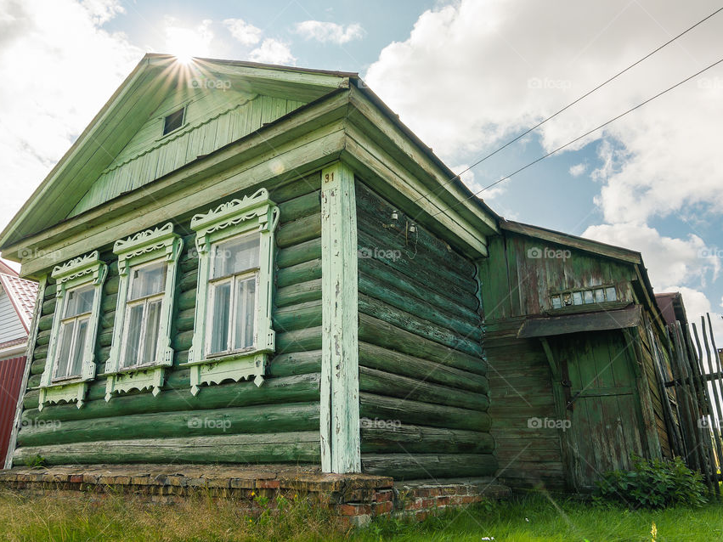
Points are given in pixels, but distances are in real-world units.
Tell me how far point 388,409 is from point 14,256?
800cm

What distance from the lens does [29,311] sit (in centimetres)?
1678

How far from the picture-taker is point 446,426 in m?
6.59

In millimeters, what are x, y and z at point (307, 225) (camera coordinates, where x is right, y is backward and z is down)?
(-591, -5701, -495)

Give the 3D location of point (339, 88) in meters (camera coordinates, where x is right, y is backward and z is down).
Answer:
(-0.23, -5.42, -1.89)

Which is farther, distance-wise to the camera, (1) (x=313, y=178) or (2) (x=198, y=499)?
(1) (x=313, y=178)

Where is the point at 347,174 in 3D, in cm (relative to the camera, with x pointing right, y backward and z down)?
(-16, -571, -105)

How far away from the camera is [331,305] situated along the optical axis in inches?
202

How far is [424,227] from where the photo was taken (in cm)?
733

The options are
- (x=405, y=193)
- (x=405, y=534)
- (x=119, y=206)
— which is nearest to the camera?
(x=405, y=534)

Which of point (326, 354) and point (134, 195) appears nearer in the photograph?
point (326, 354)

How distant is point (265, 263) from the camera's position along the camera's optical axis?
576cm

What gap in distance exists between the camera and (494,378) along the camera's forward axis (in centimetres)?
806

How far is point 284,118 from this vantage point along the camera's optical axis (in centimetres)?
584

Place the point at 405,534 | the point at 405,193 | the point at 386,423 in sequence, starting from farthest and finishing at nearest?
1. the point at 405,193
2. the point at 386,423
3. the point at 405,534

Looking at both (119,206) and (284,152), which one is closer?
(284,152)

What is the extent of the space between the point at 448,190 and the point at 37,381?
7.09 m

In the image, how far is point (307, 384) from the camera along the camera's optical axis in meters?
5.10

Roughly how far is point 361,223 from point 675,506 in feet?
16.2

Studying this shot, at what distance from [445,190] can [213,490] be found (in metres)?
4.65

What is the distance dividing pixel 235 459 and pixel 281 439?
0.67 meters

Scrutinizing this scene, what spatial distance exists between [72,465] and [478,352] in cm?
605

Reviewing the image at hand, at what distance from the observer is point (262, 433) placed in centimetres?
537
